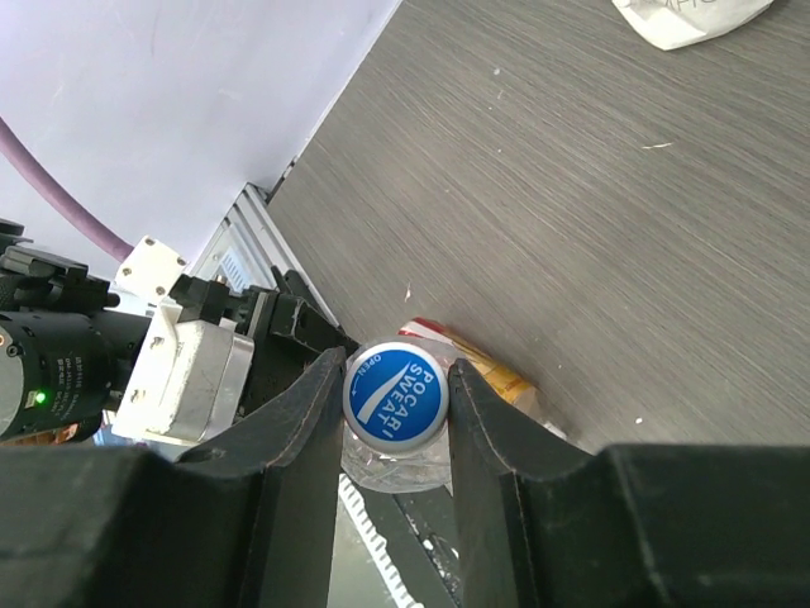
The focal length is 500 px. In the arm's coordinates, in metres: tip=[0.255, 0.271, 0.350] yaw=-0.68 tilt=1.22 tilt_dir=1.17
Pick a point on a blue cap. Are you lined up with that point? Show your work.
Blue cap: pixel (395, 389)
Going straight down, the gripper lands at: (397, 363)
Offset right in the image ≈ 0.008 m
Offset up in the image ≈ -0.009 m
Image right, in the arm's axes = (cos(yaw), sin(yaw)) = (cos(-0.68), sin(-0.68)) = (0.778, -0.629)
Image up, in the arm's axes = (-sin(yaw), cos(yaw)) = (0.629, 0.778)
Move = offset right × image right + offset up × image up = 0.008 × (0.778, -0.629) + (-0.009) × (0.629, 0.778) = (0.001, -0.012) m
Target = tip + move = (0.255, 0.271) + (0.001, -0.012) = (0.256, 0.259) m
Length of the move = √(0.001² + (-0.012)²) = 0.012 m
Lined up (within 0.02 m)? 0.012 < 0.02, so yes
